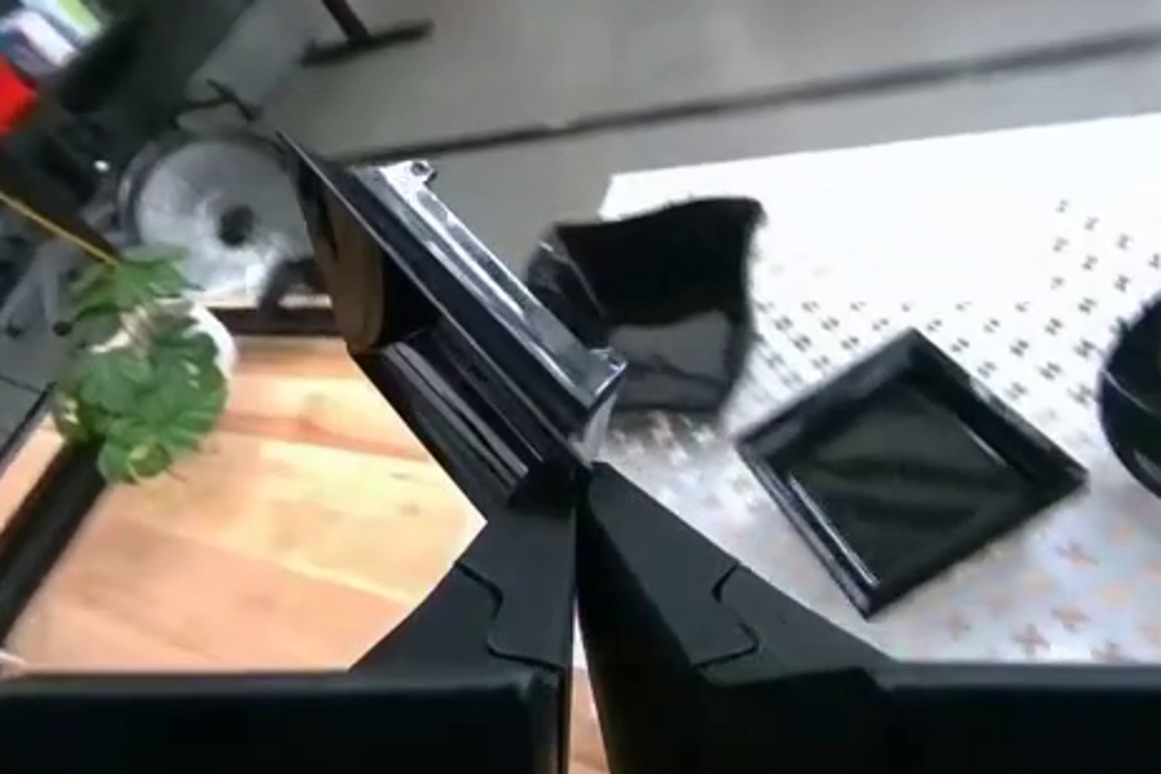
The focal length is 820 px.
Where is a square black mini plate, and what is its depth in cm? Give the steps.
Position in the image: (903, 466)
Edges: (801, 530), (1000, 404)
Apparent size = sqrt((1000 - 801)**2 + (530 - 404)**2) = 236 px
Physical size ~ 6.2 cm
Depth = focal length * physical size / apparent size = 820 * 6.2 / 236 = 21.5 cm
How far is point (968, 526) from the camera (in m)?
0.204
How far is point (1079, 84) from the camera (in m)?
1.495
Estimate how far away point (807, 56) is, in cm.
192.3
